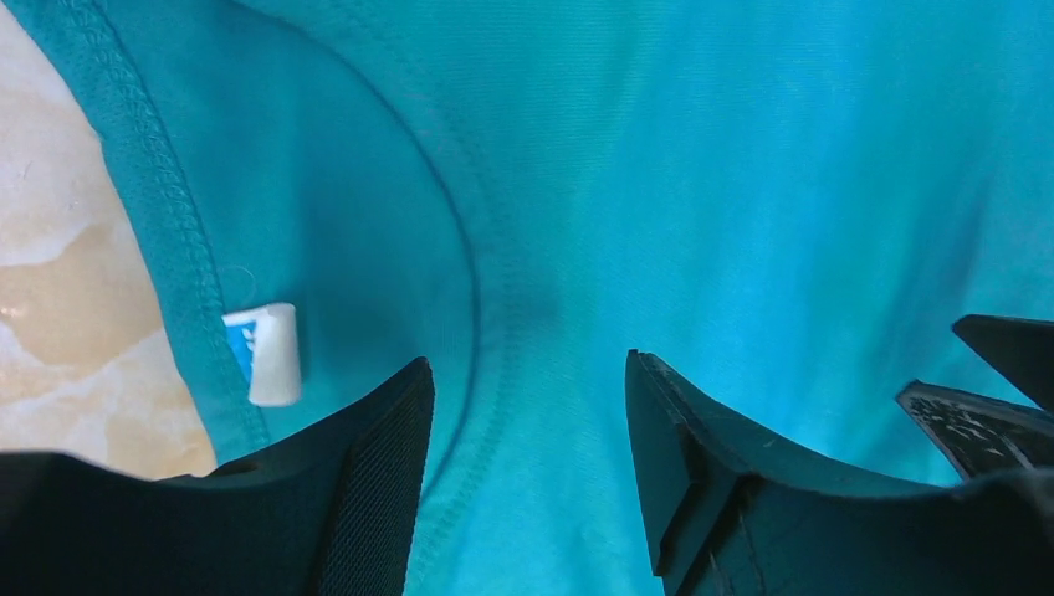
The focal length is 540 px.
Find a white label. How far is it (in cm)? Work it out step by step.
Pixel: (264, 355)
Edges: (238, 364), (298, 350)
Apparent size = sqrt((298 - 238)**2 + (364 - 350)**2) = 62 px
Actual size ~ 1.4 cm
Distance from the camera = focal length * actual size / apparent size = 540 * 1.4 / 62 = 12.2 cm
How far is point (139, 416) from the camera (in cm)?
12.7
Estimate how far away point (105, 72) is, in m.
0.103
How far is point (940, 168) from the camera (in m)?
0.238
